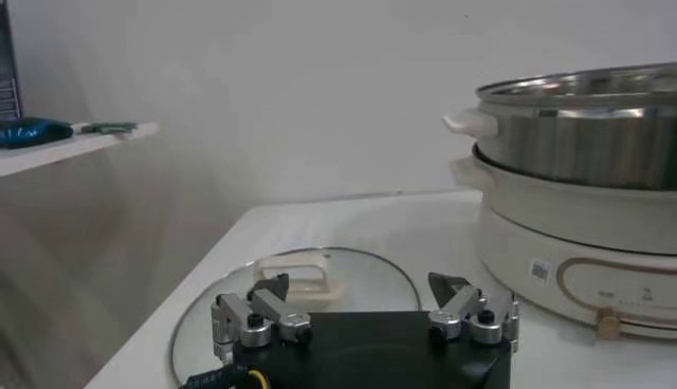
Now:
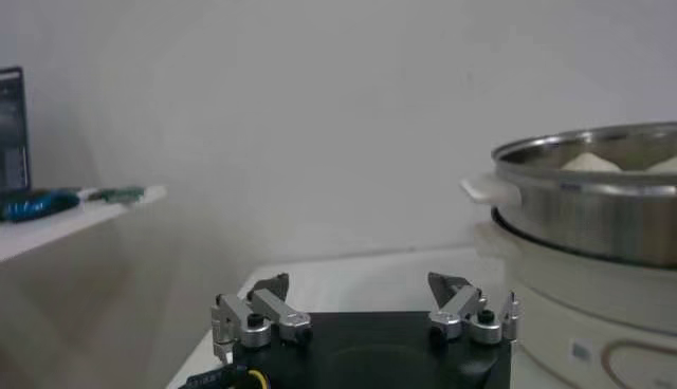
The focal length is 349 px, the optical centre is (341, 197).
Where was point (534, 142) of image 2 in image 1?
[519, 83]
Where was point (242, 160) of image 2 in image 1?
[235, 99]
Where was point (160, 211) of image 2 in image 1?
[153, 150]
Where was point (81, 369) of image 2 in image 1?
[84, 301]
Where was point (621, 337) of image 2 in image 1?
[576, 256]
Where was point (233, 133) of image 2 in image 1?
[225, 72]
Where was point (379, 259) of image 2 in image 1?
[367, 201]
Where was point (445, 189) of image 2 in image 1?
[435, 135]
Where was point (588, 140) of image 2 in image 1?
[573, 82]
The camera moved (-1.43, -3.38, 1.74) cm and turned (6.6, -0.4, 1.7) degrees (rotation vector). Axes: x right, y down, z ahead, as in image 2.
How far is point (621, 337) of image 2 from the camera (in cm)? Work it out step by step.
Match in image 1: (576, 256)
Lens distortion: small
Without the rotation = (576, 256) rotated by (-6.6, 0.4, -1.7) degrees = (588, 291)
Shift in y = 291 - 337 = -46 px
Pixels from centre = 291 - 197 = 94 px
Depth = (focal length * move down - pixels from centre * move ahead) / shift = (349 * (-3.38) - 94 * 1.74) / (-46) = (-1179.62 - 163.56) / (-46) = -1343.18 / (-46) = 29.2 cm
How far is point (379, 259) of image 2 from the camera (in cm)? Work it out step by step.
Match in image 1: (367, 201)
Lens distortion: small
Without the rotation = (367, 201) rotated by (-6.6, 0.4, -1.7) degrees = (370, 241)
Shift in y = 241 - 259 = -18 px
Pixels from centre = 241 - 197 = 44 px
Depth = (focal length * move down - pixels from centre * move ahead) / shift = (349 * (-3.38) - 44 * 1.74) / (-18) = (-1179.62 - 76.56) / (-18) = -1256.18 / (-18) = 69.8 cm
